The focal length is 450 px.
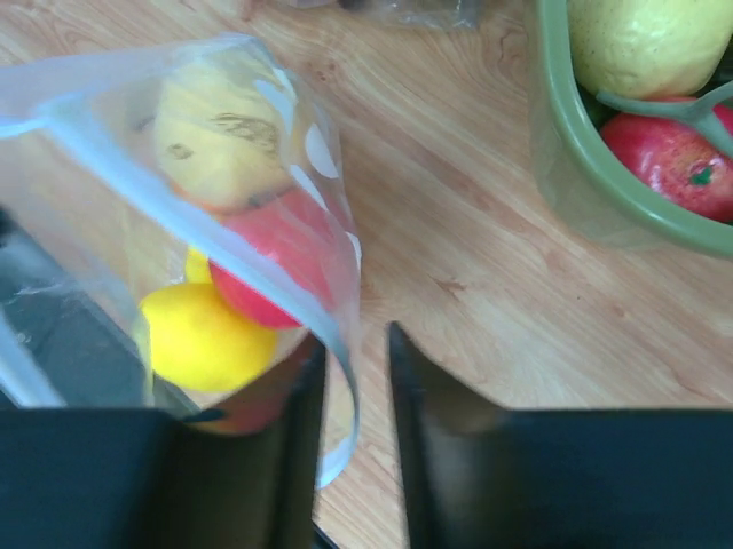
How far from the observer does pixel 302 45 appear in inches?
13.81

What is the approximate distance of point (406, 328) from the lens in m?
0.323

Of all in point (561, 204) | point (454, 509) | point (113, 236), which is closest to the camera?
point (454, 509)

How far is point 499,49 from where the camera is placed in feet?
1.042

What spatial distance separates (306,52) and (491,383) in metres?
0.289

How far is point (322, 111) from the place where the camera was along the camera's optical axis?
0.341 m

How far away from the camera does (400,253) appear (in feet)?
1.072

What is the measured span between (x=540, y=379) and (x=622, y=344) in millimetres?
58

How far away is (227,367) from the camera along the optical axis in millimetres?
254

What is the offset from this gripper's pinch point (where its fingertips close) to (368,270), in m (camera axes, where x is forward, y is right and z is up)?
(0.182, 0.006, 0.022)

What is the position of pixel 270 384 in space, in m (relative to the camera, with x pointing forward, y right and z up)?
(0.092, -0.019, -0.023)

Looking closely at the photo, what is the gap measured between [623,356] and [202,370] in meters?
0.267

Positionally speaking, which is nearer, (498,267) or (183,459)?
(183,459)

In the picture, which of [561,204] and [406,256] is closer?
[561,204]

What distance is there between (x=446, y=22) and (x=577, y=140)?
22.6 centimetres

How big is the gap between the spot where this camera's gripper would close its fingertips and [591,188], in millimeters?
95

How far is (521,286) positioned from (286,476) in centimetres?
26.8

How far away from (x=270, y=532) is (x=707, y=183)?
9.24 inches

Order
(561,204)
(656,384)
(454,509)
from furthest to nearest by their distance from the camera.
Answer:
1. (656,384)
2. (561,204)
3. (454,509)

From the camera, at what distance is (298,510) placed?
0.267 feet

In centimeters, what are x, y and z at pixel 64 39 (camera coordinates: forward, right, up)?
(40.2, -27.2, 21.4)

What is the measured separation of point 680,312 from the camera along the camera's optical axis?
0.935ft

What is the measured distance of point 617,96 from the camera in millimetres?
233

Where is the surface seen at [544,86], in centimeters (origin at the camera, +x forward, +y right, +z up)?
(15.2, 6.3, 6.4)

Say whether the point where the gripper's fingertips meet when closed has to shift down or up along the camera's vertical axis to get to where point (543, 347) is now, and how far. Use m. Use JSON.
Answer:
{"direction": "down", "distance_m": 0.031}

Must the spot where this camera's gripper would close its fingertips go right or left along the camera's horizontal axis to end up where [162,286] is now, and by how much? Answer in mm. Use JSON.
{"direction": "left", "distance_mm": 165}

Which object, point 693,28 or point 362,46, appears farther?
point 362,46
